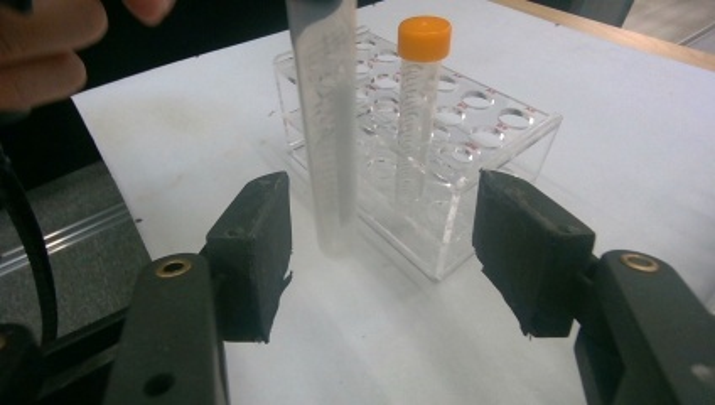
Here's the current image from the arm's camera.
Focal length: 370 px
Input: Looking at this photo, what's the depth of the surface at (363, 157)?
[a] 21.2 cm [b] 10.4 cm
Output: [a]
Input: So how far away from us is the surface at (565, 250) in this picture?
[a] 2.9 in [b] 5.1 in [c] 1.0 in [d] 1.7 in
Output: [a]
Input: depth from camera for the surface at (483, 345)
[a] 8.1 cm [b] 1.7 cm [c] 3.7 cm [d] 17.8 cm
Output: [d]
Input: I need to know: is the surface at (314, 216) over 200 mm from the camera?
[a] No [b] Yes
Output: [b]
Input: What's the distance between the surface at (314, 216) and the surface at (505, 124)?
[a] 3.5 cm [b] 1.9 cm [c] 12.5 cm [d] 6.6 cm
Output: [c]
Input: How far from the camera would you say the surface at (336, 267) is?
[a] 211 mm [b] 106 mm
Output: [a]
